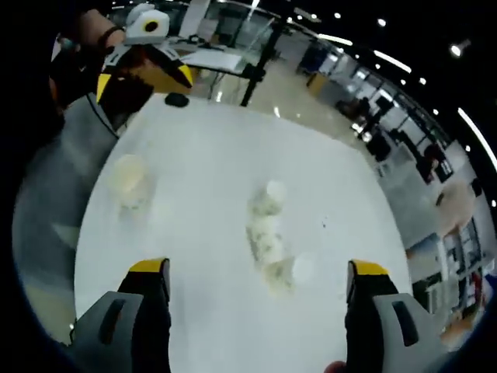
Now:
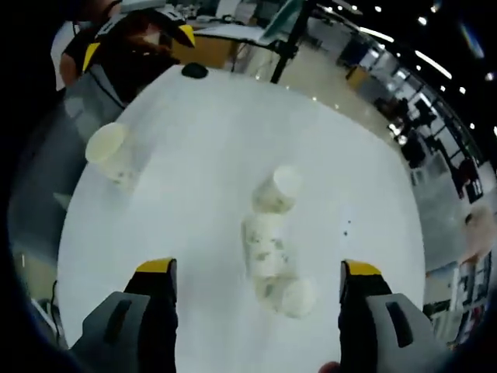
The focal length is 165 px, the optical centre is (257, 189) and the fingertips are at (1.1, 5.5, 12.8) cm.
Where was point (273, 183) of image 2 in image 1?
[268, 194]
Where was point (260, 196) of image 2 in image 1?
[257, 207]
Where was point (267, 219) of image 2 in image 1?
[264, 221]
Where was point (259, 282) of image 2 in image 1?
[269, 268]
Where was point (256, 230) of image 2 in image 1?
[260, 229]
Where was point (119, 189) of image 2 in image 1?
[136, 213]
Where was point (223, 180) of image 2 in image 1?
[223, 197]
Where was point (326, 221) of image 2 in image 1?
[307, 218]
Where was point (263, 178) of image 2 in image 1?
[256, 190]
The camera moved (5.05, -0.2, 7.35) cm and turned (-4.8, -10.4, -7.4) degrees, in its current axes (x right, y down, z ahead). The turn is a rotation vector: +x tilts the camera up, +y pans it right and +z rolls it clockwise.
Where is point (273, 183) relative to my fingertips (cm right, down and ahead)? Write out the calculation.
Same point in image 1: (268, 194)
Lens distortion: small
With the camera's turn undone = (268, 194) rotated by (4.8, 10.4, 7.4) degrees = (299, 184)
Disparity in x = 299 − 273 = 26 px
Pixels from centre = 299 − 257 = 42 px
Depth = (focal length × move right − pixels from centre × move ahead) ÷ disparity = (165 × 5.05 − 42 × 7.35) ÷ 26 = (833.25 − 308.7) ÷ 26 = 524.55 ÷ 26 = 20.2 cm
Right of the camera = (x − centre x) × depth ÷ focal length = (273 − 257) × 20.2 ÷ 165 = 2.0 cm
Down from the camera = (y − centre y) × depth ÷ focal length = (183 − 189) × 20.2 ÷ 165 = -0.7 cm
From the fingertips = (right, down, depth) − fingertips = (2.0, -0.7, 20.2) − (1.1, 5.5, 12.8) = (0.9, -6.2, 7.4) cm
If I closed now, would that point be between the fingertips? no
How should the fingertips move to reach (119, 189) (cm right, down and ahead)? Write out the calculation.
Same point in image 1: (136, 213)
Lens distortion: too large to triangulate
Depth ≈ 21.3 cm
Right of the camera ≈ -23.8 cm
Down from the camera ≈ 0.0 cm
From the fingertips = (right, down, depth) − fingertips = (-23.8, 0.0, 21.3) − (1.1, 5.5, 12.8) = (-24.9, -5.5, 8.5) cm
If I closed now, would that point be between the fingertips? no
